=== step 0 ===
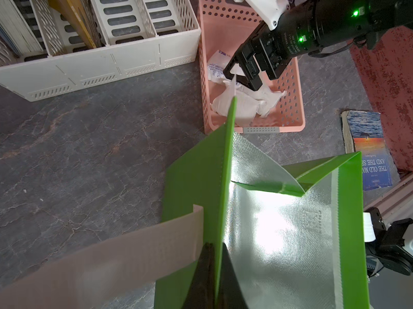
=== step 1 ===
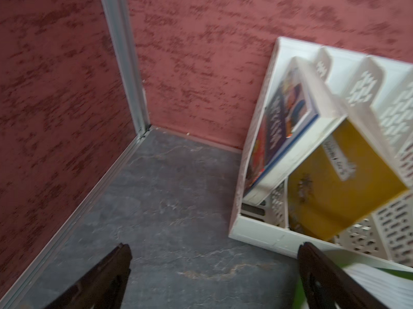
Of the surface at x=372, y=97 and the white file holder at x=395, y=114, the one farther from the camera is the white file holder at x=395, y=114.
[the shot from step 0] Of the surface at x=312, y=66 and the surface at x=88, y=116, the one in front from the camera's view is the surface at x=88, y=116.
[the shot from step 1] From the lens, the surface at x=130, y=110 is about 508 mm away.
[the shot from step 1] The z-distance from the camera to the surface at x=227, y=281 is 301 mm.
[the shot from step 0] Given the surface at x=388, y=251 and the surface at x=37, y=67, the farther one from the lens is the surface at x=388, y=251.
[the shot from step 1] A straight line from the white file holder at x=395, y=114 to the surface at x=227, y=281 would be 415 mm long.
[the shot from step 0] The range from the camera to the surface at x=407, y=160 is 534 mm.
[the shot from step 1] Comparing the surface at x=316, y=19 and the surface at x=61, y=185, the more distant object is the surface at x=61, y=185.
